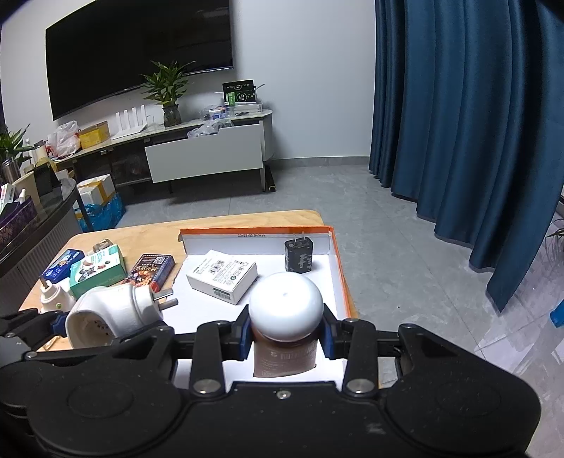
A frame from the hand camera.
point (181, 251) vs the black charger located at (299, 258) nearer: The black charger located at (299, 258)
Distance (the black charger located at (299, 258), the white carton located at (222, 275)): 101 millimetres
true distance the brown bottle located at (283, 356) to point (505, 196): 978 millimetres
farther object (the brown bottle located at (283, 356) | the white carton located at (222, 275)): The white carton
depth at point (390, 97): 1201 millimetres
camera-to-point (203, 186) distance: 1580 millimetres
